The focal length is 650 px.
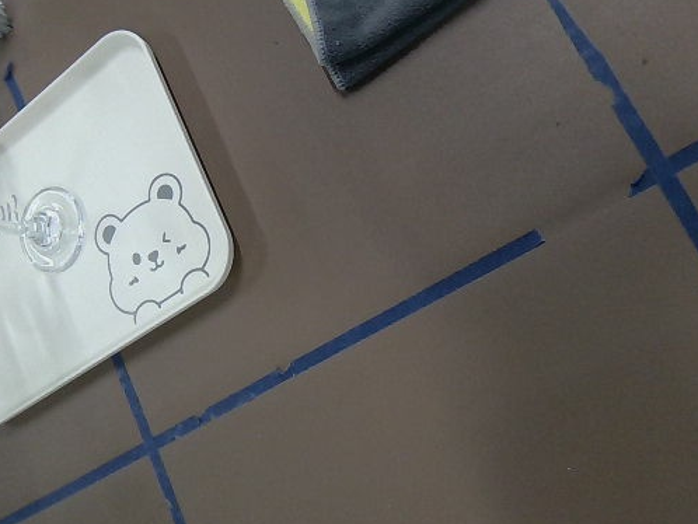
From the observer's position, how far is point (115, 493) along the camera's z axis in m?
0.501

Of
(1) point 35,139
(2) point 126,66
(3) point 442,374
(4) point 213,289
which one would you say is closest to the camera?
(3) point 442,374

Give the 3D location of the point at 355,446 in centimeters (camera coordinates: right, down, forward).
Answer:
(0.4, 11.9, 41.7)

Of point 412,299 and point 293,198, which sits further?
point 293,198

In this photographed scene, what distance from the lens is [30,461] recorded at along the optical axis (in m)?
0.542

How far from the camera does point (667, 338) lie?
0.343m

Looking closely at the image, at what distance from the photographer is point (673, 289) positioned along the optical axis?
343mm

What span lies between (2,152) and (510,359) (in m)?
0.463

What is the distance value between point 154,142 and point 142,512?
28.1 centimetres

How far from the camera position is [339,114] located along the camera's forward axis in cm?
43.2

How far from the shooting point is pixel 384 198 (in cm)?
41.5

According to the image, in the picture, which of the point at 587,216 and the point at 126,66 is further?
the point at 126,66

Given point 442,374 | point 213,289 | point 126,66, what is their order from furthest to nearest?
point 126,66 → point 213,289 → point 442,374

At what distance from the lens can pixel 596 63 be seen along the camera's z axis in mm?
364

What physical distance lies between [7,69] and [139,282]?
0.239m

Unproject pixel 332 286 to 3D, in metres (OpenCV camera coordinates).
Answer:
(-0.011, 0.016, 0.428)

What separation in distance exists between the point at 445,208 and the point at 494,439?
141mm

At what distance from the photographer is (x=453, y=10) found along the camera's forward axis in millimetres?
400

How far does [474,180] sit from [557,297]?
3.35 inches

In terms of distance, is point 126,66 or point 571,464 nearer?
point 571,464

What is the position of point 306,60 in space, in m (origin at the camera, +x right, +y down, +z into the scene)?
(-0.029, -0.137, 0.445)

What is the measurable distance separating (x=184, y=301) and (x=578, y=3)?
32.2 centimetres

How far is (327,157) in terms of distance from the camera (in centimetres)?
43.4
